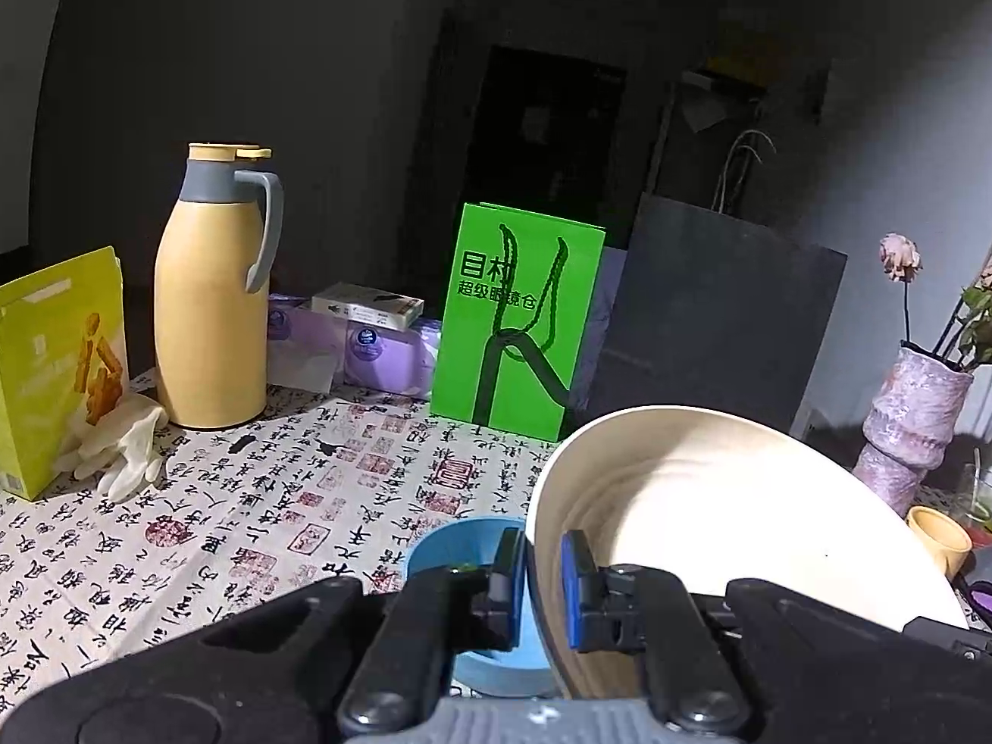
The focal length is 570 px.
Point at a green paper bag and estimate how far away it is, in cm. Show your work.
Position in the image: (525, 270)
Edges: (488, 426), (536, 213)
Size in the image = √((536 − 488)² + (426 − 213)²) = 218 px
True size ≈ 27.5 cm
Distance = focal length × true size / size in the image = 570 × 27.5 / 218 = 71.9 cm
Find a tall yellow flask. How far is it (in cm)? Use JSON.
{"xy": [217, 249], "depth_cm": 50.2}
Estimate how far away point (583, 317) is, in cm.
68.0
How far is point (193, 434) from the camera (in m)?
0.550
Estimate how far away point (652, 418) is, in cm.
22.7
